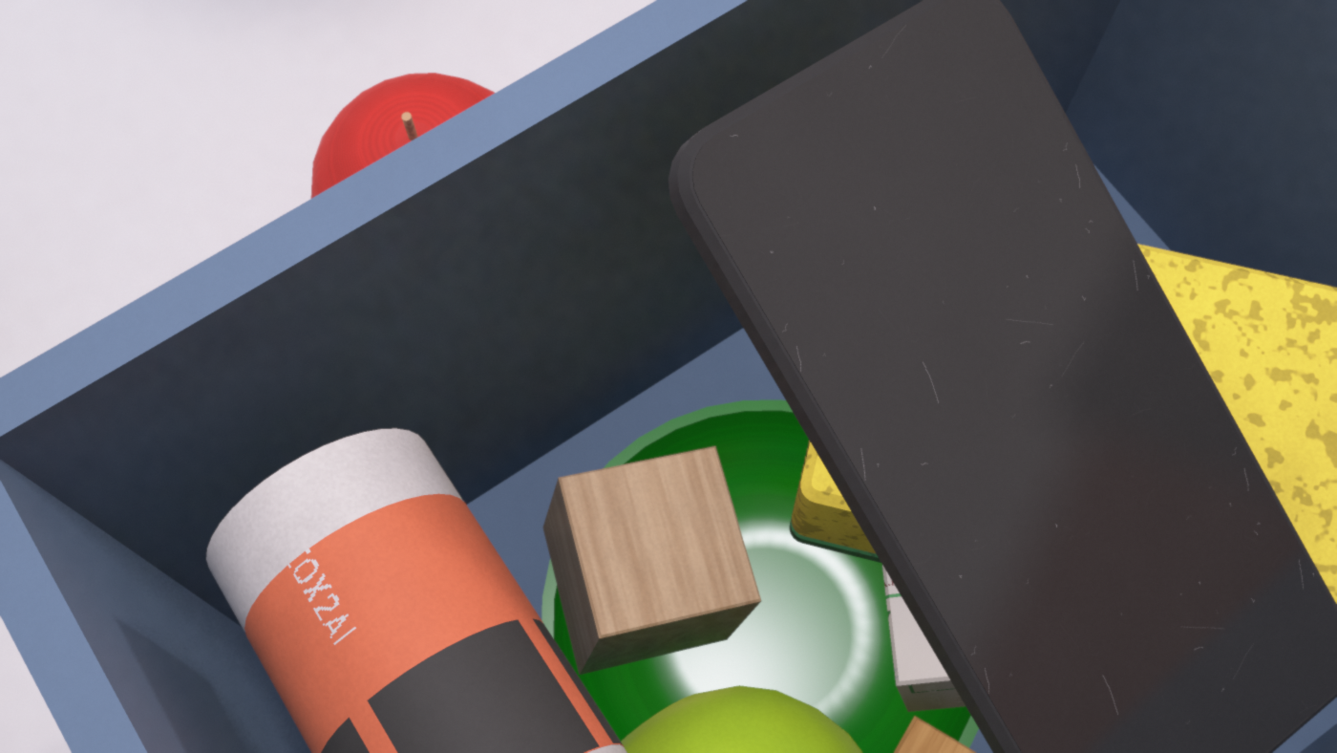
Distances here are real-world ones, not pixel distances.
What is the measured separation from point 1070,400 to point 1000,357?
15 millimetres

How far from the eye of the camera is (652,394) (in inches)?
16.32

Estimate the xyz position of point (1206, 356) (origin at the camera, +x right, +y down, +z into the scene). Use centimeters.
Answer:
(10.8, -0.4, 28.9)

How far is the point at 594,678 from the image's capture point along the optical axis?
372 mm

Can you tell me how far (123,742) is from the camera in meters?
0.217

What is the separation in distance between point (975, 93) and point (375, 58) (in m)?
0.260

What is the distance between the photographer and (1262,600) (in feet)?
0.852

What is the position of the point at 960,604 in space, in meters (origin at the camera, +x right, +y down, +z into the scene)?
(0.049, 0.038, 0.242)

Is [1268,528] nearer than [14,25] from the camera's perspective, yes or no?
Yes

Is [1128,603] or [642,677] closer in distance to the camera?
[1128,603]

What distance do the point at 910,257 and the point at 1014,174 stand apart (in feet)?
0.084

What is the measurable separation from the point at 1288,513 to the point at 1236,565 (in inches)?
1.08

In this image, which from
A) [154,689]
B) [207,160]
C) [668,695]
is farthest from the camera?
[207,160]

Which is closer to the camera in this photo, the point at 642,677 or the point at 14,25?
the point at 642,677

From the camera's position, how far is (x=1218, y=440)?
0.850 feet

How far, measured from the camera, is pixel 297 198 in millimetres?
441

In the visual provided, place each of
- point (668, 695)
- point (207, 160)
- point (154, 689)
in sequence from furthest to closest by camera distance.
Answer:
point (207, 160), point (668, 695), point (154, 689)

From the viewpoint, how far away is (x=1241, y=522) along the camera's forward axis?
0.259 m

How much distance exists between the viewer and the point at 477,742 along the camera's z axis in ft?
0.736

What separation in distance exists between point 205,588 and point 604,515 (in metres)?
0.096

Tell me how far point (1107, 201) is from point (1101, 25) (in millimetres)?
157

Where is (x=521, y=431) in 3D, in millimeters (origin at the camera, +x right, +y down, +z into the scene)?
(-39, 15, 381)

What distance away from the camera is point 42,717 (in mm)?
385
